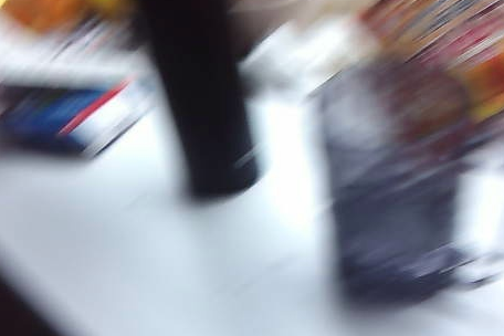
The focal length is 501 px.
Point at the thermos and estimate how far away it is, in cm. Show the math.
Position in the image: (191, 56)
Endpoints: (151, 59), (233, 39)
Apparent span = √((233 − 151)² + (59 − 39)²) = 84 px
Physical span ≈ 4.9 cm
Distance from the camera = focal length × physical span / apparent span = 501 × 4.9 / 84 = 29.2 cm
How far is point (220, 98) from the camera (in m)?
0.317
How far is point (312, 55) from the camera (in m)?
0.480
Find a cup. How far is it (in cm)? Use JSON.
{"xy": [400, 178], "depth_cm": 21.1}
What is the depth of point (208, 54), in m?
0.299
